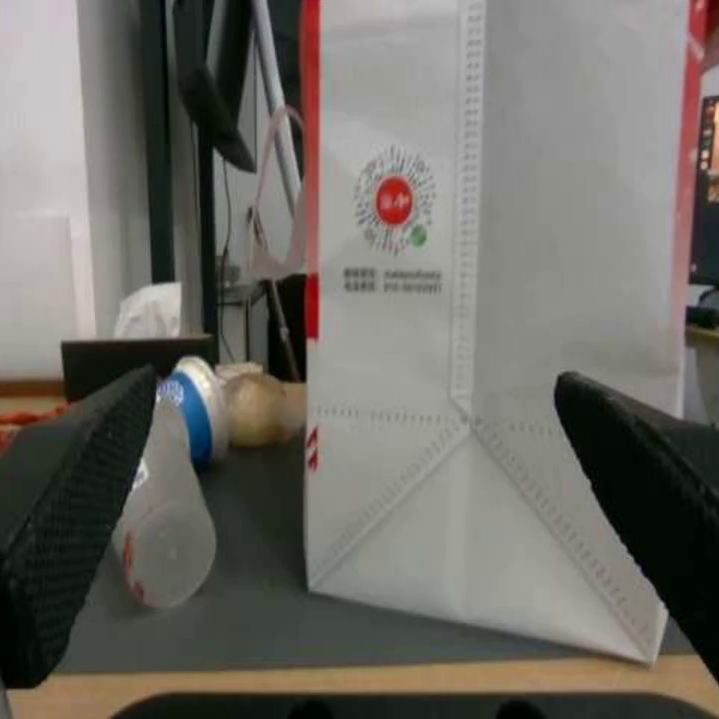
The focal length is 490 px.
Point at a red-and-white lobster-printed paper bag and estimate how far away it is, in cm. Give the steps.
Location: (498, 158)
Edge pixels: (308, 307), (681, 331)
Apparent size = sqrt((681 - 308)^2 + (331 - 307)^2) = 374 px
True size: about 18.9 cm
Depth = focal length * true size / apparent size = 490 * 18.9 / 374 = 24.8 cm
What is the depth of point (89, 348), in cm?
74.4
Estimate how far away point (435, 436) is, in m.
0.278
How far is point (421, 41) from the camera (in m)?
0.258
